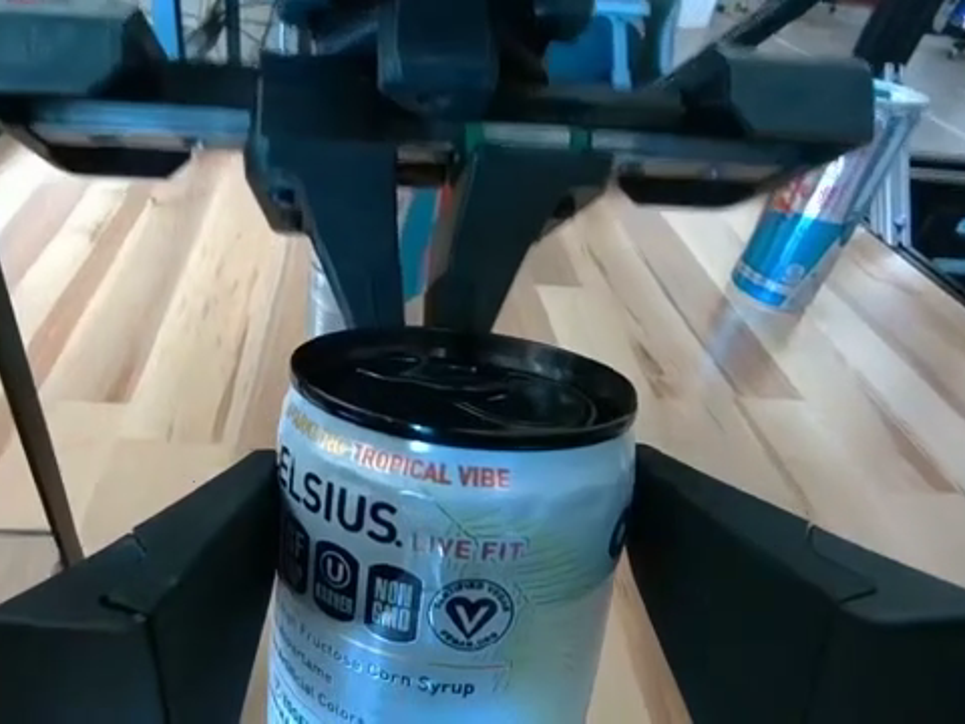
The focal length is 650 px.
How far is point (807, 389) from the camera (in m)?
0.365
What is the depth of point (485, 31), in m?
0.123
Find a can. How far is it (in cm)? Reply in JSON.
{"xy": [457, 439], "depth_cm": 7.9}
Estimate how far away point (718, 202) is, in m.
0.179
